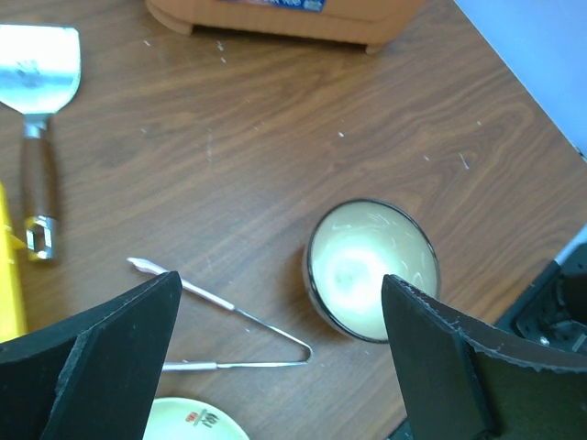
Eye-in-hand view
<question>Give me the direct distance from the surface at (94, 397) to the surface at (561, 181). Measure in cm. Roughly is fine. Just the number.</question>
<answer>64</answer>
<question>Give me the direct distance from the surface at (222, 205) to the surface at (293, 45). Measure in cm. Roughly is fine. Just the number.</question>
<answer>25</answer>
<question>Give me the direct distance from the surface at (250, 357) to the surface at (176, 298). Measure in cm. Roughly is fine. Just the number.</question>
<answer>20</answer>
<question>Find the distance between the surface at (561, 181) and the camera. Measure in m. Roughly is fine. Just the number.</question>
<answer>0.54</answer>
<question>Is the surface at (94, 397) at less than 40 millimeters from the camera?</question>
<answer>No</answer>
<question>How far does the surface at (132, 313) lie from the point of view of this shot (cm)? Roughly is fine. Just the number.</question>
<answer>10</answer>
